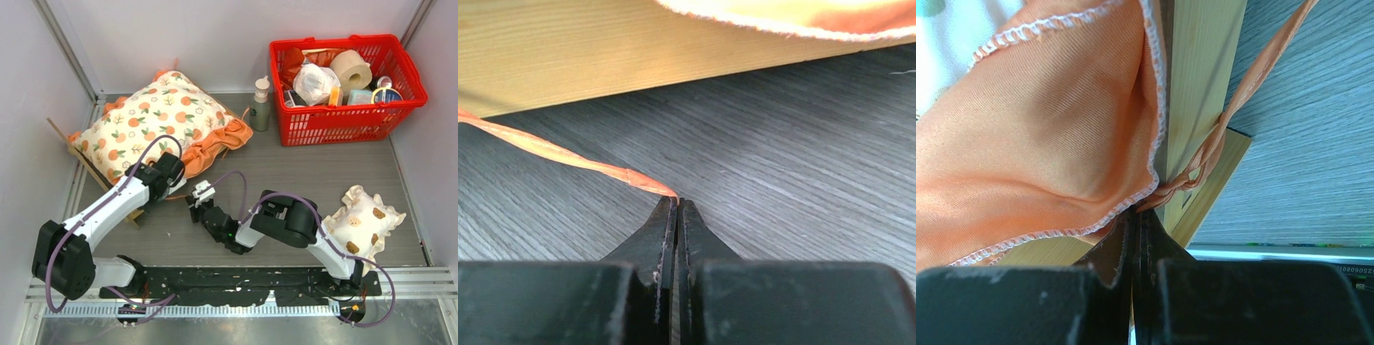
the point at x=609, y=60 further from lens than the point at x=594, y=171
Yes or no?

No.

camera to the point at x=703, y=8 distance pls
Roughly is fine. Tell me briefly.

Maybe 92mm.

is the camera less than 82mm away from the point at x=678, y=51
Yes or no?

No.

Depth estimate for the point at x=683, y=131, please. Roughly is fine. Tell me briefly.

Estimated at 197mm.

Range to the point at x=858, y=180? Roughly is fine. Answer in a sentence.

It's roughly 167mm from the lens.

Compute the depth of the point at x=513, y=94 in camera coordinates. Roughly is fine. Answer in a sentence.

The depth is 136mm.

